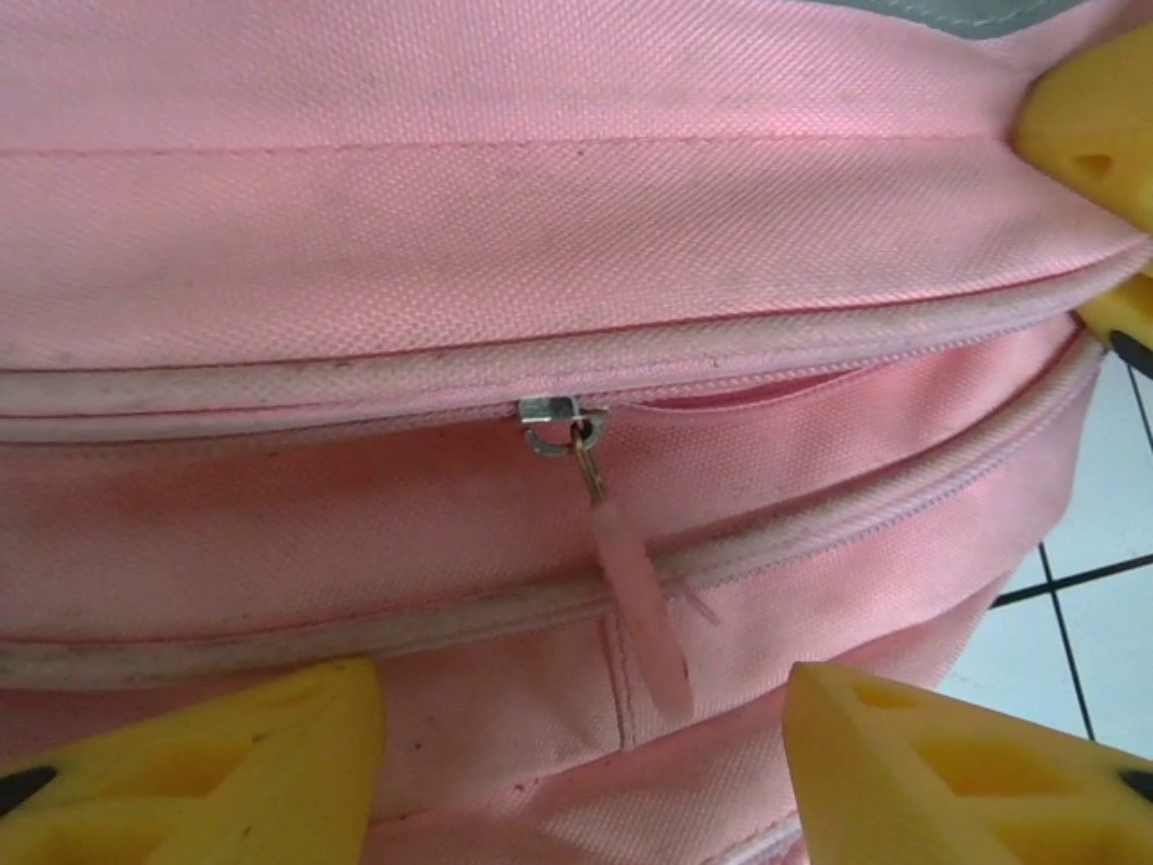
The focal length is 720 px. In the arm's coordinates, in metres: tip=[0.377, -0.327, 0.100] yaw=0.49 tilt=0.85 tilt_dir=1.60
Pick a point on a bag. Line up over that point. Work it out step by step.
Bag: pixel (730, 247)
Going straight down, the gripper lands at: (549, 690)
Error right in the picture: about 0.008 m
Error up in the picture: about 0.055 m
Picture right, in the arm's axes = (cos(yaw), sin(yaw)) = (cos(0.49), sin(0.49)) = (0.882, 0.471)
Picture up, in the arm's axes = (-sin(yaw), cos(yaw)) = (-0.471, 0.882)
Move = error right * picture right + error up * picture up = 0.008 * (0.882, 0.471) + 0.055 * (-0.471, 0.882) = (-0.019, 0.052) m
Goal = tip + move = (0.377, -0.327) + (-0.019, 0.052) = (0.358, -0.275) m
Distance to move = sqrt((-0.019)^2 + 0.052^2) = 0.055 m
Lined up before moving (within 0.02 m)? 0.055 >= 0.02, so no
